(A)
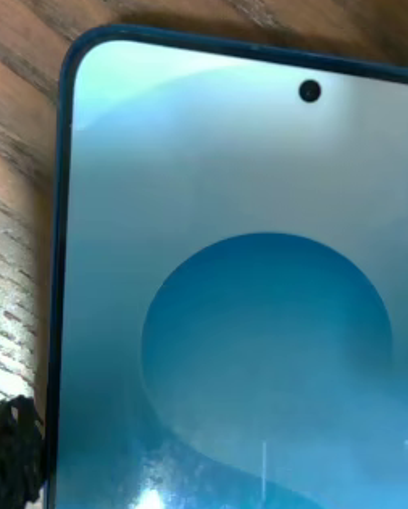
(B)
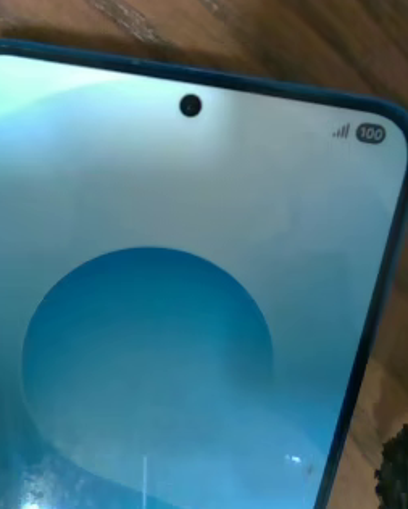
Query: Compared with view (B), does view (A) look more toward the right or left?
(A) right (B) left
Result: B
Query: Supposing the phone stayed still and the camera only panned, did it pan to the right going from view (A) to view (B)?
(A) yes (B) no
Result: A
